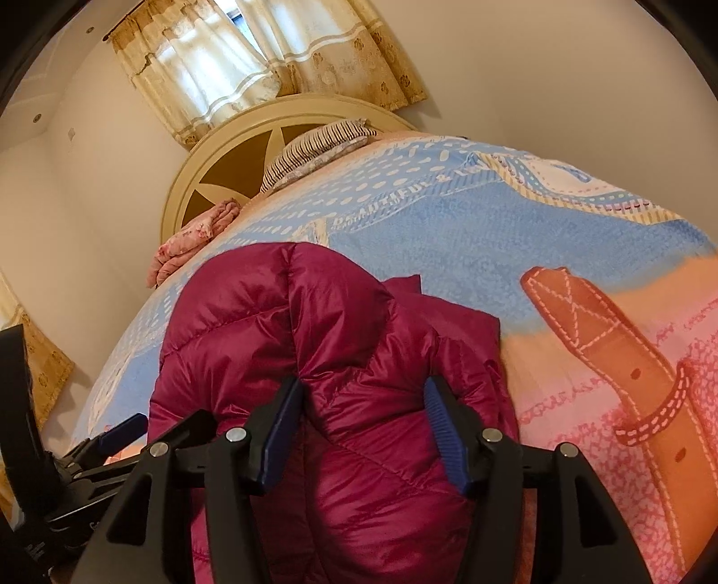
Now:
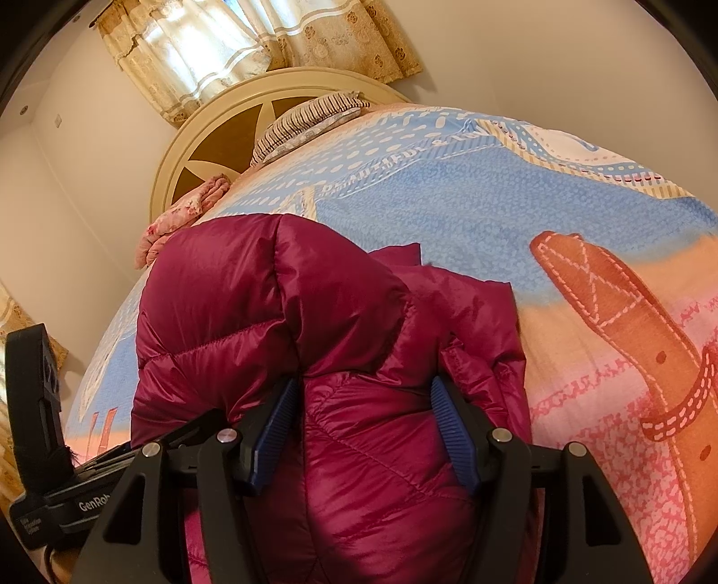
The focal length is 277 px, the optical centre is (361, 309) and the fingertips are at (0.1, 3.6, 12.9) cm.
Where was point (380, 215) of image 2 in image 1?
[389, 252]
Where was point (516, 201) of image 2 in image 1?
[511, 238]
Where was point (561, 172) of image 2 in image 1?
[554, 206]
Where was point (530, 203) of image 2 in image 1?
[524, 239]
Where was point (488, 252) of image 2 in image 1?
[484, 286]
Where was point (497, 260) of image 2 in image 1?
[491, 293]
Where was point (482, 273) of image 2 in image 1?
[477, 305]
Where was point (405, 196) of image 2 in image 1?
[411, 232]
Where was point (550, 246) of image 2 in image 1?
[538, 280]
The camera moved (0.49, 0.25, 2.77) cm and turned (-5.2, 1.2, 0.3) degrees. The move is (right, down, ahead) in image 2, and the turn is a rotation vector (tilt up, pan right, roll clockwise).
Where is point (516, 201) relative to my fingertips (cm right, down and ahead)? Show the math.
Match in image 1: (511, 238)
Lens distortion: too large to triangulate
Depth by eye ≈ 18.7 cm
Right of the camera ≈ 12.6 cm
Down from the camera ≈ -8.8 cm
Offset = (right, down, depth) - fingertips = (12.6, -8.8, 18.7) - (0.1, 3.6, 12.9) = (12.5, -12.4, 5.8) cm
Would the fingertips close on that exact spot? no
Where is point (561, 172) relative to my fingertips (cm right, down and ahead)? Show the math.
Match in image 1: (554, 206)
Lens distortion: too large to triangulate
Depth by eye ≈ 18.9 cm
Right of the camera ≈ 19.1 cm
Down from the camera ≈ -13.1 cm
Offset = (right, down, depth) - fingertips = (19.1, -13.1, 18.9) - (0.1, 3.6, 12.9) = (19.0, -16.7, 6.0) cm
Would the fingertips close on that exact spot? no
